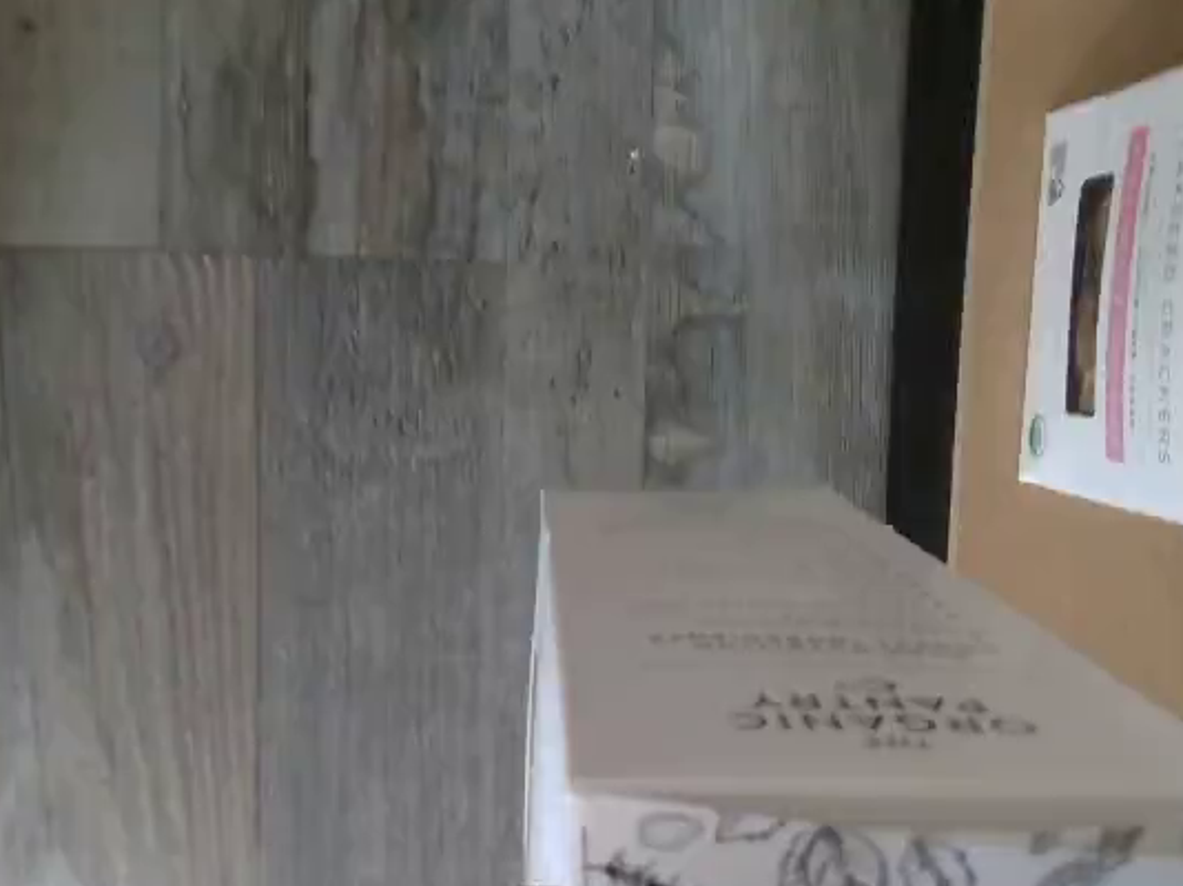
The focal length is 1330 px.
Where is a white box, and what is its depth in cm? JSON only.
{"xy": [1128, 340], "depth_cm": 37.4}
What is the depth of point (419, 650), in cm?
49.9
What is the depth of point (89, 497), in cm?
48.0
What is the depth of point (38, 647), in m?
0.483
